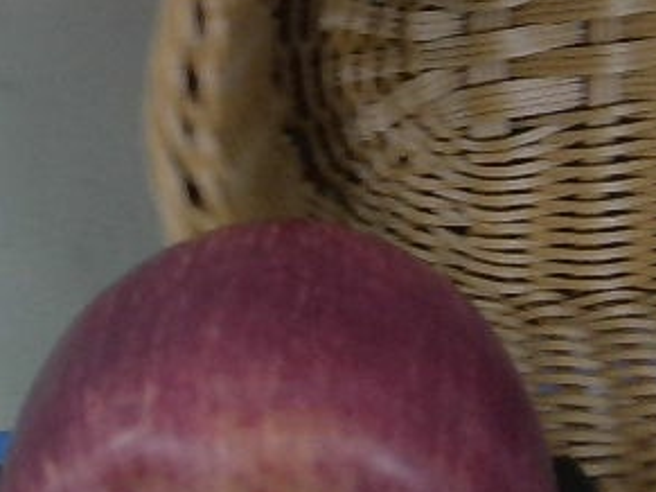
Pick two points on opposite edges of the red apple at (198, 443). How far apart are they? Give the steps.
Physical span ~ 7.2 cm
Endpoints: (12, 443), (544, 443)
Span in the image = 544 - 12 = 532 px
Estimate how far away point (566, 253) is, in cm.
30.7
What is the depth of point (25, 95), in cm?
30.1
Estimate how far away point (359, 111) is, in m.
0.298
